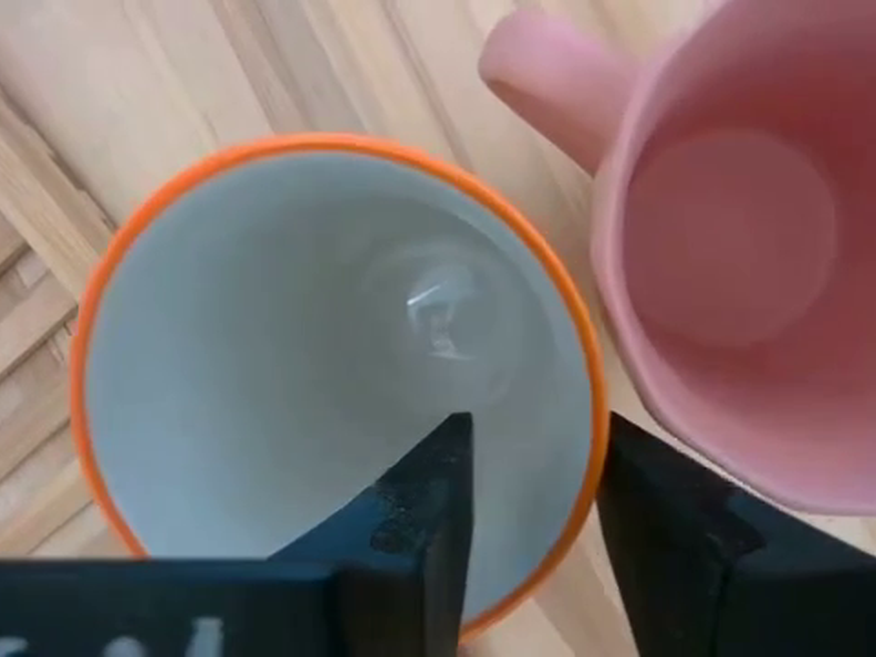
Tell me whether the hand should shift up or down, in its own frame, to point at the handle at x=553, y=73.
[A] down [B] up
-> B
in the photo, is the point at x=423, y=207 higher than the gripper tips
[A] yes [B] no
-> A
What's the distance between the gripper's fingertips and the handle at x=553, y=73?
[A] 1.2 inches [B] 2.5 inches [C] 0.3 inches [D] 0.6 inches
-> B
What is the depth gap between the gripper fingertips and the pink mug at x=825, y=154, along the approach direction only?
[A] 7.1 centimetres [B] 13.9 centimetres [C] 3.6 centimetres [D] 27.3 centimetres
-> A
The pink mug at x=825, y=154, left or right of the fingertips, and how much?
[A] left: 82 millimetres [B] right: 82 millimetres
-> B
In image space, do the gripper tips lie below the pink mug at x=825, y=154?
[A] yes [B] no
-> A
